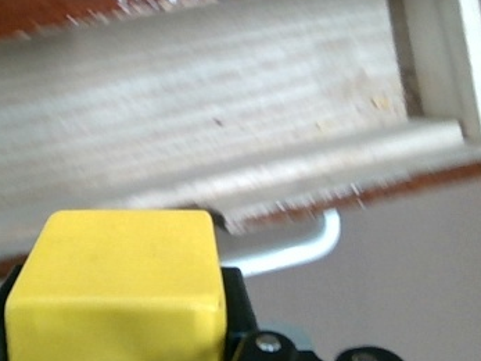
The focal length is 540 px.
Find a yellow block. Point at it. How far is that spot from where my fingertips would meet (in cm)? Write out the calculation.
Where the fingertips would meet: at (130, 296), depth ≈ 16.4 cm
Yellow block: at (117, 314), depth ≈ 12.4 cm
Ahead = object depth − fingertip depth = 12.4 − 16.4 = -4.0 cm
Right of the fingertips ≈ 0.0 cm
Down from the fingertips ≈ -1.0 cm
Total distance = √(ahead² + right² + down²) = √((-4.0)² + 0.0² + (-1.0)²) = 4.1 cm
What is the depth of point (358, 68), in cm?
30.1
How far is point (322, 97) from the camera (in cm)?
30.0
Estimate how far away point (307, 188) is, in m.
0.248
